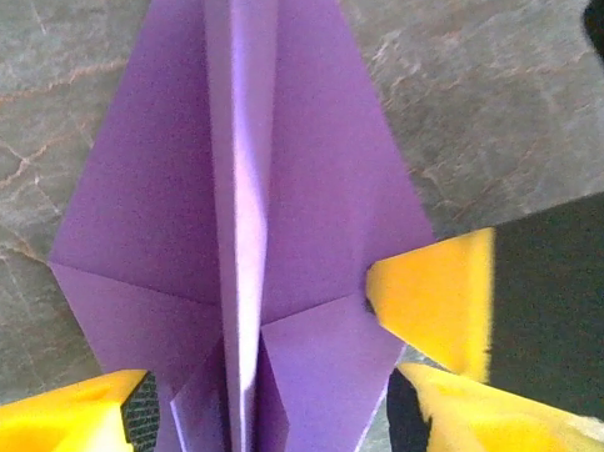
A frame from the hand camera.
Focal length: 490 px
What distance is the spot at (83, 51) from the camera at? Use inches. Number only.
4.9
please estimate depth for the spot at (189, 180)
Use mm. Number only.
135
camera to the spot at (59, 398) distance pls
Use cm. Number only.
7.7
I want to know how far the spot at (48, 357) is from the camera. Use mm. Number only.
121
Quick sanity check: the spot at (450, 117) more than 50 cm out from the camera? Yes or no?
No
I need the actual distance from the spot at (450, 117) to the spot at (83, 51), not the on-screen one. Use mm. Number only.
125
